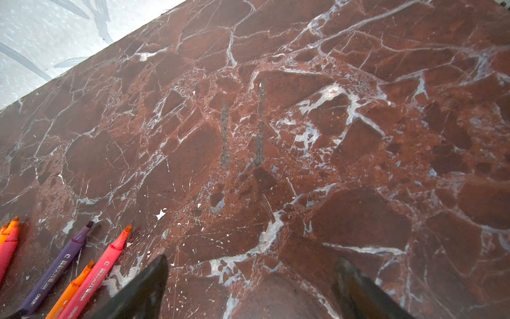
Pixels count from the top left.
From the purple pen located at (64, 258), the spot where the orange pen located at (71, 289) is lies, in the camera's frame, 2.7 centimeters right, 2.4 centimeters down and 1.9 centimeters back.
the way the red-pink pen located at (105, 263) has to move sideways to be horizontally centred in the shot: right.
